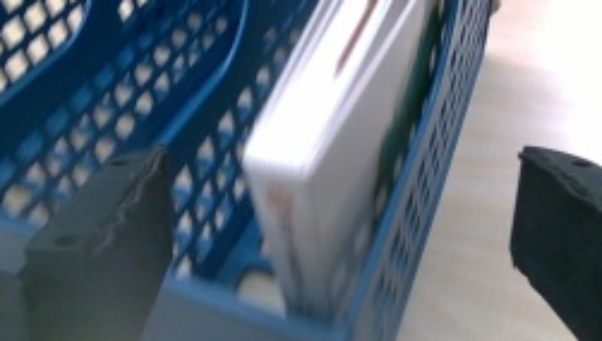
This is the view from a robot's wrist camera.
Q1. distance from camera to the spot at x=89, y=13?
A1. About 0.240 m

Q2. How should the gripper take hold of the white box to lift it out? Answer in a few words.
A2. Pinch its narrow sides, pull upward

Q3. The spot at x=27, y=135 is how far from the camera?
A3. About 0.228 m

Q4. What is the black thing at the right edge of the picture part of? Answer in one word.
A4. Gripper

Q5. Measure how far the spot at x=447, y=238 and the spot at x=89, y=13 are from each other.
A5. About 0.199 m

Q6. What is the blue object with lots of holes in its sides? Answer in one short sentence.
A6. It is a plastic basket.

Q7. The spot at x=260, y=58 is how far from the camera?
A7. About 0.231 m

